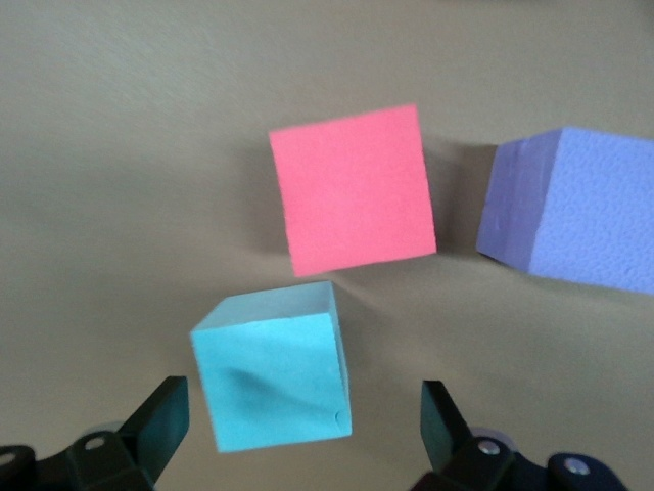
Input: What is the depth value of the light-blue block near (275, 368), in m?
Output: approx. 0.170 m
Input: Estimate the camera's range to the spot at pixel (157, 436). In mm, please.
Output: approx. 124 mm
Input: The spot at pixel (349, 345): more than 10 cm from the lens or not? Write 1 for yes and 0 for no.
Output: 1
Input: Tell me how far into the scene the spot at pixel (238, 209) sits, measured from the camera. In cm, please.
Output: approx. 21.8 cm
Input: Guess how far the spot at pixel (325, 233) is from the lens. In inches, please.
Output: approx. 6.2 in
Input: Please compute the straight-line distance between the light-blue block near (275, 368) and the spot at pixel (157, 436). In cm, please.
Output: approx. 5.6 cm
